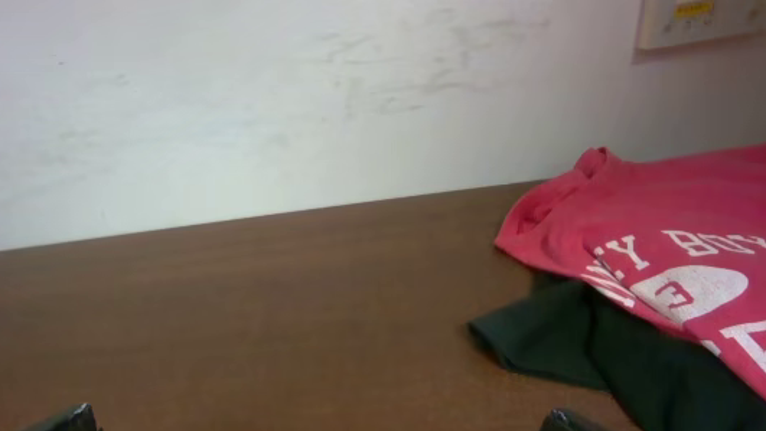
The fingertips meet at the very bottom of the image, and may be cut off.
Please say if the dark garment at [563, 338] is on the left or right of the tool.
Right.
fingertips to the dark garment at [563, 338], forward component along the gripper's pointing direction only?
21.1 centimetres.
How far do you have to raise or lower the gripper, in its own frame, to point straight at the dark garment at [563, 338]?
Down by 12.1 centimetres.
